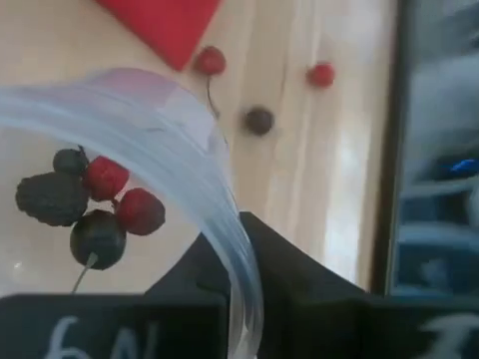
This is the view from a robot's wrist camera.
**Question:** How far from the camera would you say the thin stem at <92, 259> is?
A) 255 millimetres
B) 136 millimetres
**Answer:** B

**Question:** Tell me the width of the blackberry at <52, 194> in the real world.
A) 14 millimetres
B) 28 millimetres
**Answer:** B

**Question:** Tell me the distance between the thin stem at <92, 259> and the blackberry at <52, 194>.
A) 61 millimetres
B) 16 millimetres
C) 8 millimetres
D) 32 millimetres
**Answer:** D

